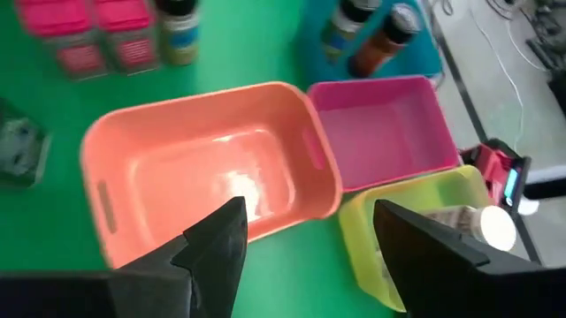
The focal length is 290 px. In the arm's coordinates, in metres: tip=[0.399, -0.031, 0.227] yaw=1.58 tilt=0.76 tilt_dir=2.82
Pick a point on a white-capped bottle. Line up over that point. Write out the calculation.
White-capped bottle: pixel (482, 225)
Going straight down, the gripper lands at: (233, 245)
Gap right in the image ≈ 0.235 m
Gap up in the image ≈ 0.017 m
Image right, in the arm's axes = (cos(yaw), sin(yaw)) = (cos(1.58), sin(1.58)) = (-0.009, 1.000)
Image up, in the arm's axes = (-sin(yaw), cos(yaw)) = (-1.000, -0.009)
Move = gap right * image right + gap up * image up = 0.235 * (-0.009, 1.000) + 0.017 * (-1.000, -0.009) = (-0.019, 0.235) m
New position = tip + move = (0.399, -0.031) + (-0.019, 0.235) = (0.380, 0.204) m
Length of the move = sqrt((-0.019)^2 + 0.235^2) = 0.236 m
Lined up to begin with (within 0.02 m)? 0.236 >= 0.02, so no
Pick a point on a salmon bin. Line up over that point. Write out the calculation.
Salmon bin: pixel (203, 177)
Going straight down, the gripper lands at: (233, 245)
Gap right in the image ≈ -0.038 m
Gap up in the image ≈ 0.073 m
Image right, in the arm's axes = (cos(yaw), sin(yaw)) = (cos(1.58), sin(1.58)) = (-0.009, 1.000)
Image up, in the arm's axes = (-sin(yaw), cos(yaw)) = (-1.000, -0.009)
Move = gap right * image right + gap up * image up = -0.038 * (-0.009, 1.000) + 0.073 * (-1.000, -0.009) = (-0.073, -0.039) m
New position = tip + move = (0.399, -0.031) + (-0.073, -0.039) = (0.326, -0.070) m
Length of the move = sqrt((-0.073)^2 + (-0.039)^2) = 0.083 m
Lined up to begin with (within 0.02 m)? 0.083 >= 0.02, so no
